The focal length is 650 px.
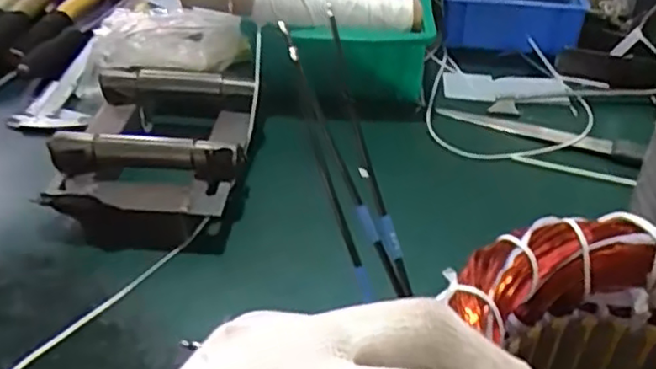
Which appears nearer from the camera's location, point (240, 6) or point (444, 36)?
point (240, 6)

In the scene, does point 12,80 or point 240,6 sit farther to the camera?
point 12,80

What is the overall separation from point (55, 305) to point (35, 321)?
16 mm

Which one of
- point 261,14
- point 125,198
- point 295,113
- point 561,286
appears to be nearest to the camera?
point 561,286

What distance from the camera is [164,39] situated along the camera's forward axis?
0.623 metres

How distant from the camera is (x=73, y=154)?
0.491m

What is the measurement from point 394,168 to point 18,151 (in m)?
0.330

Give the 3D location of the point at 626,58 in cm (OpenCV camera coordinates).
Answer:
(31.1, -13.1, 66.8)

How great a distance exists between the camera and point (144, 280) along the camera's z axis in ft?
1.477

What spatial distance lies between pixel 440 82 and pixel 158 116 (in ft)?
0.900

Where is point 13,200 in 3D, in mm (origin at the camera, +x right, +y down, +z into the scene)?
(-248, 13, 517)

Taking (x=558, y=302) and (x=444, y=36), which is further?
(x=444, y=36)

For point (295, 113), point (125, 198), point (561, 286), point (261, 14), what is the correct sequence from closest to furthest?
point (561, 286), point (125, 198), point (261, 14), point (295, 113)

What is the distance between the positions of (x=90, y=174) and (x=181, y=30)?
0.631 feet

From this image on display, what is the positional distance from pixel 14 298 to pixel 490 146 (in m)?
0.398

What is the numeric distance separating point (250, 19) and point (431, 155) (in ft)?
0.658

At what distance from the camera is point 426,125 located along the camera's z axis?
0.588 m

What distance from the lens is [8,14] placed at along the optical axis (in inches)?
27.53

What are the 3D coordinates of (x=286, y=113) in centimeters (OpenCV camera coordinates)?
(-4.0, -6.9, 63.2)

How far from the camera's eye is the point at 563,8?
0.625 m

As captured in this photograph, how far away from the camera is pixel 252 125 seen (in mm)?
557

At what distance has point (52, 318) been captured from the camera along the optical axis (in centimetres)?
42.5

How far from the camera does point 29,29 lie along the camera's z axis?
708 mm
